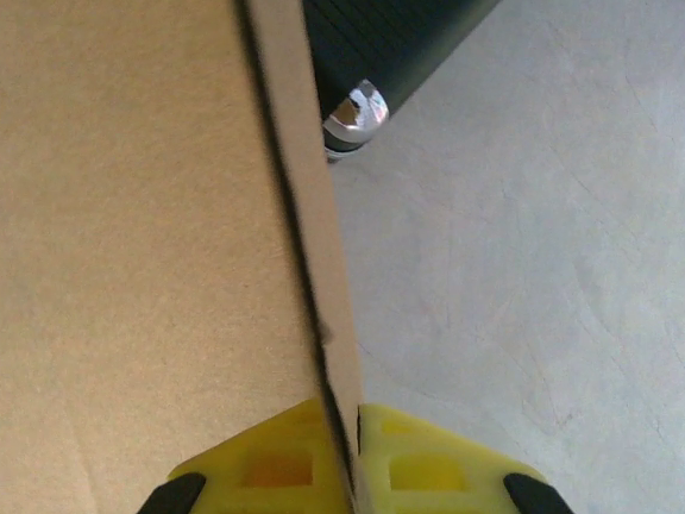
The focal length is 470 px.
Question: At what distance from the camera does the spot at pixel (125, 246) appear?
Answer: 6.5 inches

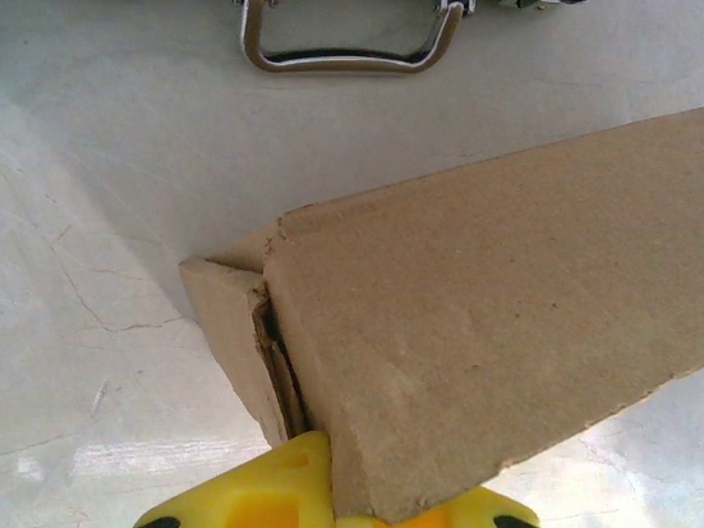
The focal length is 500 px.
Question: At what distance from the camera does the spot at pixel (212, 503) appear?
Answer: 2.6 inches

